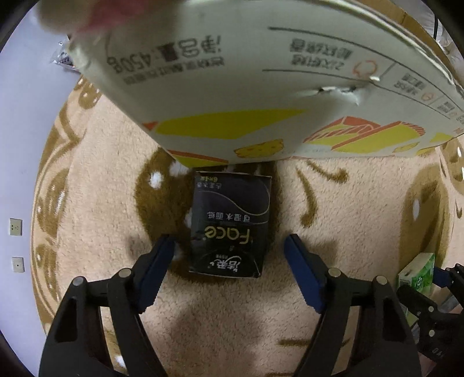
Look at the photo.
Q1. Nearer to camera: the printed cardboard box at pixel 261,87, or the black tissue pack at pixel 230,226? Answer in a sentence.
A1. Checking the printed cardboard box at pixel 261,87 against the black tissue pack at pixel 230,226, the one with less depth is the printed cardboard box.

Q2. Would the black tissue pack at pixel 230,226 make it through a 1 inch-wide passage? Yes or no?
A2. No

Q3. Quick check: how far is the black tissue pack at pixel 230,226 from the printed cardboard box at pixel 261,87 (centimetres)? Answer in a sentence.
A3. From the black tissue pack at pixel 230,226 to the printed cardboard box at pixel 261,87 it is 7.7 centimetres.

